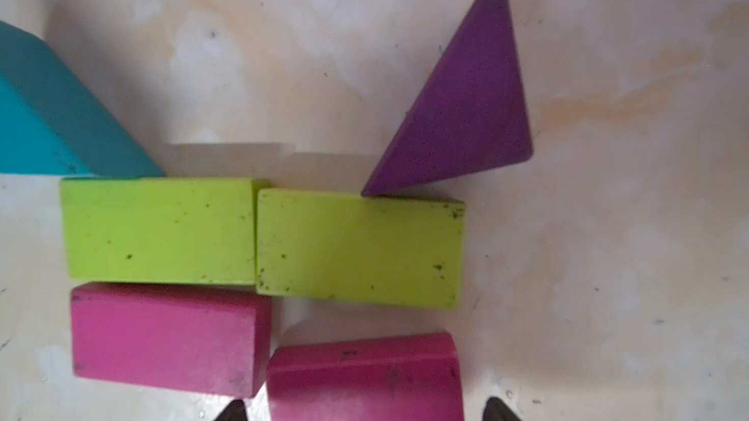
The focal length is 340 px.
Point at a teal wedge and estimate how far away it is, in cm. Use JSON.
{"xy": [13, 103], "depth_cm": 8.5}
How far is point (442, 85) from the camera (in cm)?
7.9
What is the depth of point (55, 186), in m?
0.119
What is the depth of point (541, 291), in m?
0.112
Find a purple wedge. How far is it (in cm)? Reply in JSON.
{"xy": [466, 97], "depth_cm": 7.8}
